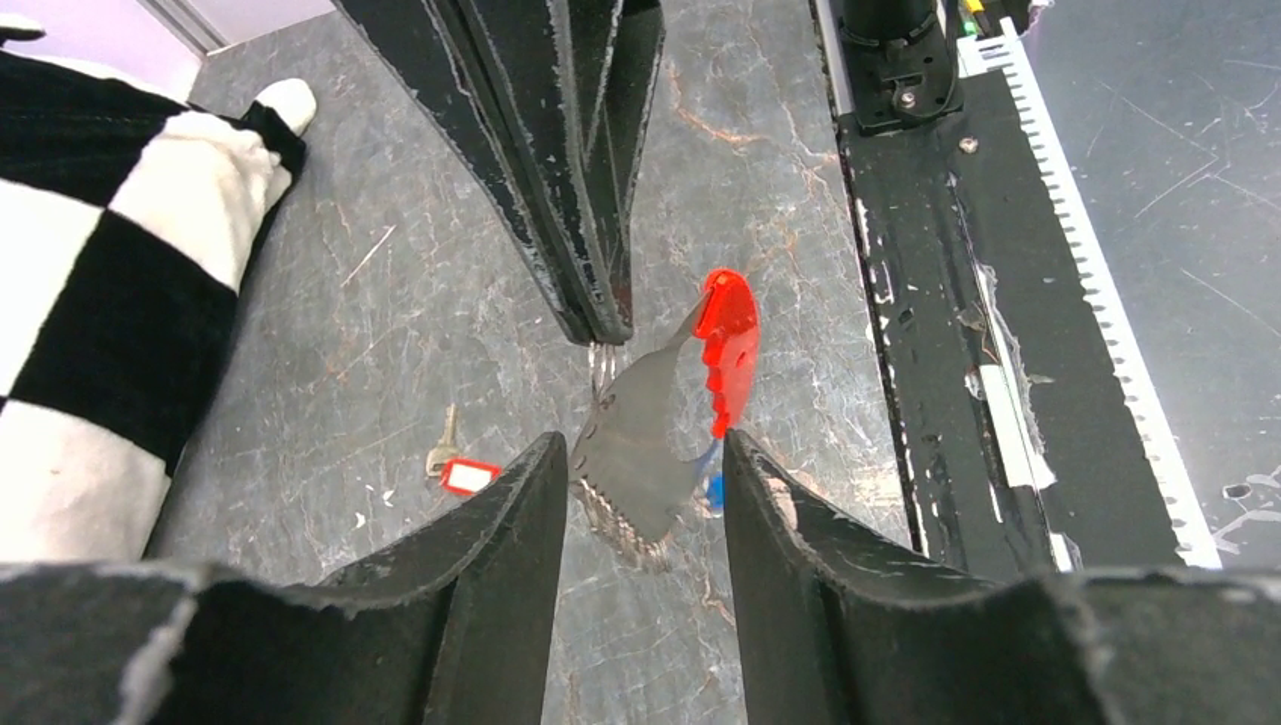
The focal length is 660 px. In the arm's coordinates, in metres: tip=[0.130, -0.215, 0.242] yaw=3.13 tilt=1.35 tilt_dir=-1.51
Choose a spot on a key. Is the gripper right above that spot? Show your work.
Key: at (441, 453)
Going straight down, the gripper lands at: (782, 583)
Gap right in the picture ~ -0.222 m
Gap up in the picture ~ 0.094 m
Picture right, in the arm's axes = (cos(yaw), sin(yaw)) = (cos(3.13), sin(3.13)) = (-1.000, 0.012)
Picture up, in the arm's axes = (-sin(yaw), cos(yaw)) = (-0.012, -1.000)
Move = gap right * picture right + gap up * picture up = -0.222 * (-1.000, 0.012) + 0.094 * (-0.012, -1.000) = (0.221, -0.097) m
Goal = tip + move = (0.130, -0.215) + (0.221, -0.097) = (0.351, -0.312) m
Distance to move = sqrt(0.221**2 + (-0.097)**2) = 0.241 m
Lined up (within 0.02 m)? 0.241 >= 0.02, so no
